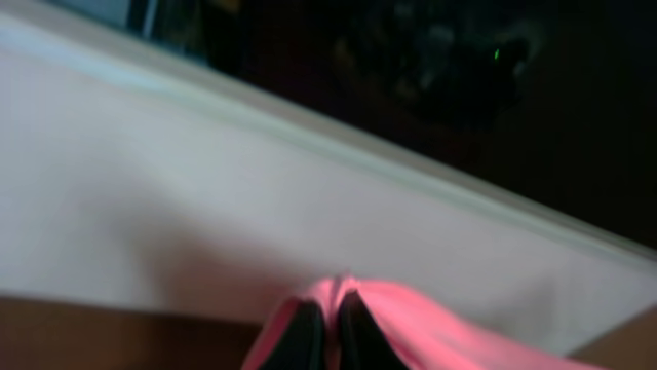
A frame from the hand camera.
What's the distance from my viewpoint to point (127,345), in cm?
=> 46.0 centimetres
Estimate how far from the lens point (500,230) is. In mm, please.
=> 531 millimetres
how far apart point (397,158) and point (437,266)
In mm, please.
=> 227 millimetres
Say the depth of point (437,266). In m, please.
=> 0.561 metres
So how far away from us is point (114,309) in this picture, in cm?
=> 48.6 centimetres
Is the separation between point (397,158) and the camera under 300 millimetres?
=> No
